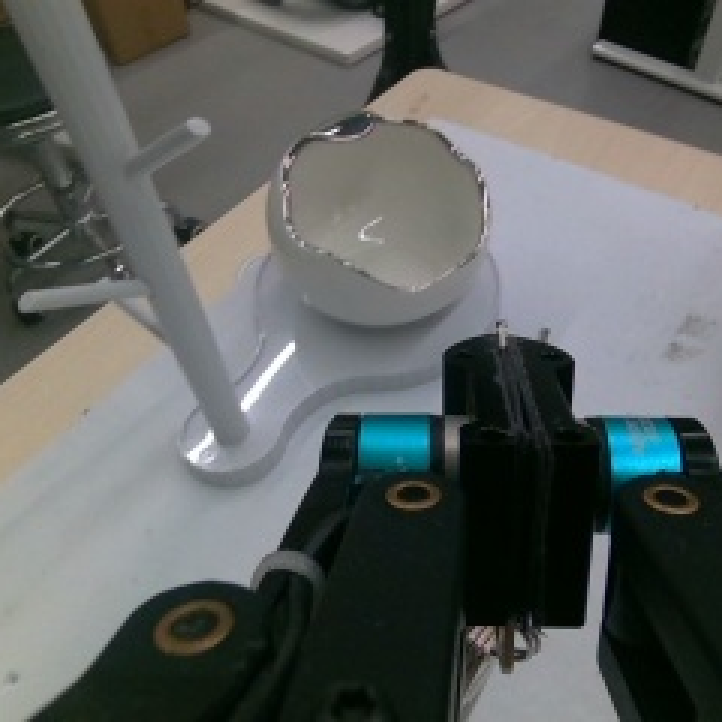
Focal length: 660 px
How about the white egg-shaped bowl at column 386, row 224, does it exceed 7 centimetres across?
yep
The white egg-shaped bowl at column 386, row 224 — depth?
440 millimetres
